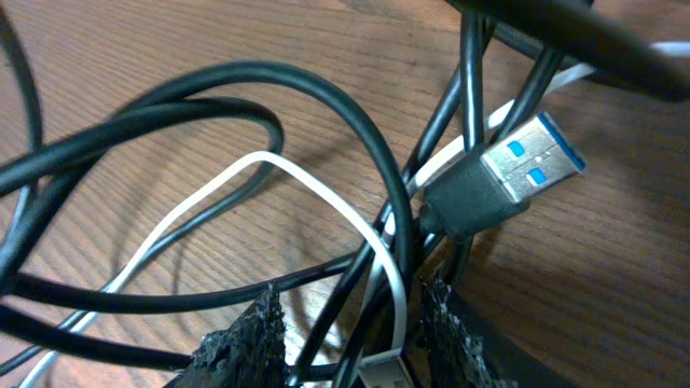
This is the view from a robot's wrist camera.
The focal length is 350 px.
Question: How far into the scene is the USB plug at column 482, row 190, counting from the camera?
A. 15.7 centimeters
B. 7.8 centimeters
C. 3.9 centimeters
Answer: B

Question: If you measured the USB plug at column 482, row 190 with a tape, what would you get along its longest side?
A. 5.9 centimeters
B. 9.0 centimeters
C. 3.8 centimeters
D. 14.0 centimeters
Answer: C

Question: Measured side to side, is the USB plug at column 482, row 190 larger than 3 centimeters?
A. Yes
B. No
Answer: B

